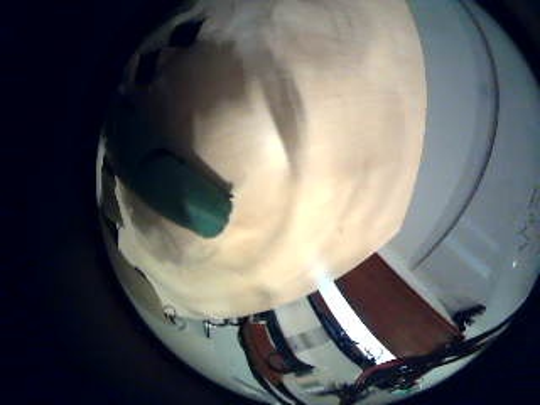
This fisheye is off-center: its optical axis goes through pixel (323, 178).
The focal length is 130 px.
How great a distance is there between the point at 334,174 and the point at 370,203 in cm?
7.3

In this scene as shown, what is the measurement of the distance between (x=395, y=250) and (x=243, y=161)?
155.3 cm

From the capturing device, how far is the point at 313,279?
171 millimetres

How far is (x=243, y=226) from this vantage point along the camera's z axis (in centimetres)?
8.1

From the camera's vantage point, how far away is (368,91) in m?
0.08

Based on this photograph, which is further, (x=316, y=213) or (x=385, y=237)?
(x=385, y=237)

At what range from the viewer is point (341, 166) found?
0.330ft

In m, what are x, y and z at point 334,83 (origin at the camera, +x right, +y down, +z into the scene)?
(0.007, -0.061, 0.069)

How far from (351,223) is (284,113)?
5.24 inches

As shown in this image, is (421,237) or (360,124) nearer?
(360,124)

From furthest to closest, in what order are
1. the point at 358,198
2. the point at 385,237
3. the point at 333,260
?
the point at 385,237, the point at 333,260, the point at 358,198

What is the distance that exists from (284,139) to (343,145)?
4.4cm

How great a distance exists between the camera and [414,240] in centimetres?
87.2

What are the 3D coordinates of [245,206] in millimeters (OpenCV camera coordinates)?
(-53, 19, 76)

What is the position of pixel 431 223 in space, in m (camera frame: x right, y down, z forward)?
(0.743, 0.315, 0.683)

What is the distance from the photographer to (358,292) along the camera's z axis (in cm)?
91.8

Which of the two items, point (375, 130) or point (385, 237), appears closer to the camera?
point (375, 130)

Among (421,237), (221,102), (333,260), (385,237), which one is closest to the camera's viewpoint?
(221,102)

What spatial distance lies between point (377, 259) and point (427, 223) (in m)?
0.70

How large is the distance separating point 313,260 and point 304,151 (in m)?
0.14

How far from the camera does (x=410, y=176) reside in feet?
0.59

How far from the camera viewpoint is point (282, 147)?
73 mm

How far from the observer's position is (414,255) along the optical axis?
0.91 meters
